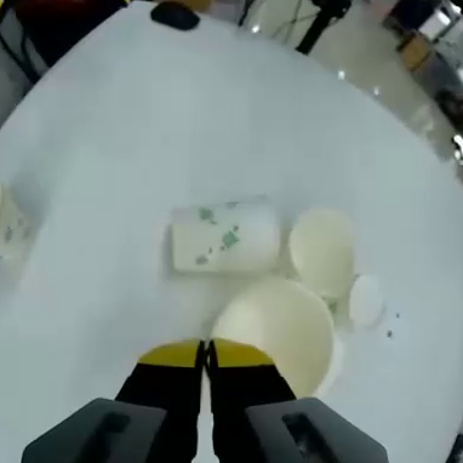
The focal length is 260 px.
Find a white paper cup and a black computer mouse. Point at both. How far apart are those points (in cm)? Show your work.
White paper cup: pixel (232, 236), depth ≈ 19.9 cm
Black computer mouse: pixel (175, 15), depth ≈ 35.3 cm
Offset in the image plane ≈ 40.0 cm
Depth offset = 35.3 - 19.9 = 15.4 cm
Total distance = √(offset in the image plane² + depth offset²) = √(40.0² + 15.4²) = 42.9 cm
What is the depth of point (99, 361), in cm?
19.9
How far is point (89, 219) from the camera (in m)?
0.236
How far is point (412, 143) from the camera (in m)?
0.459
